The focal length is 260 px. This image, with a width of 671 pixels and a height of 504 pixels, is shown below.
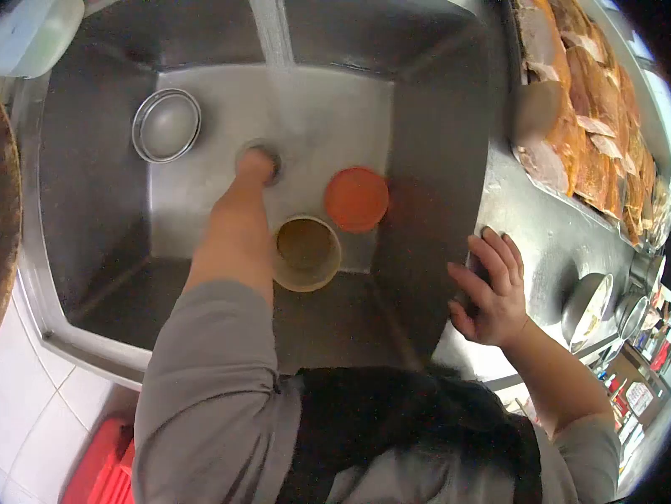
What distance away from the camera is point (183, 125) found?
42.5 cm

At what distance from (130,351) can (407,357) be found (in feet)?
1.353

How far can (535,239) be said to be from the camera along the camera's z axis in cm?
28.8

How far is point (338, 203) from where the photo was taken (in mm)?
556

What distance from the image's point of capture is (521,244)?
0.939ft

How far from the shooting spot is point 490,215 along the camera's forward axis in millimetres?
265

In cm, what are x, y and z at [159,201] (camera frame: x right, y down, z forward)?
(-42.5, -12.6, 51.2)

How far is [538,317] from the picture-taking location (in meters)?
0.339

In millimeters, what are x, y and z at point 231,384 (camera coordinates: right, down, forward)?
(-68, 90, 147)

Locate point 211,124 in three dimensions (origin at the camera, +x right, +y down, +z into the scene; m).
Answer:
(-0.277, -0.296, 0.487)

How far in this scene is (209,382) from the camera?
0.460 ft

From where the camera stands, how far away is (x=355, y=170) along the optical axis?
0.539 m

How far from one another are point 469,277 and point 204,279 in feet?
0.938

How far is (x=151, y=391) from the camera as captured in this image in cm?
12.6

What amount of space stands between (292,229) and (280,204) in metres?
0.084
